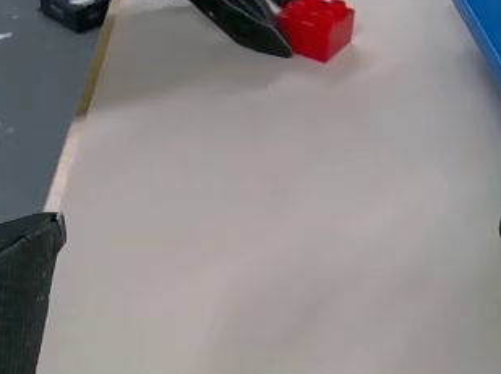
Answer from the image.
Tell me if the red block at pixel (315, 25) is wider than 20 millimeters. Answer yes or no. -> Yes
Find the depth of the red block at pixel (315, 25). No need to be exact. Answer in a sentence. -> The depth of the red block at pixel (315, 25) is 32 centimeters.
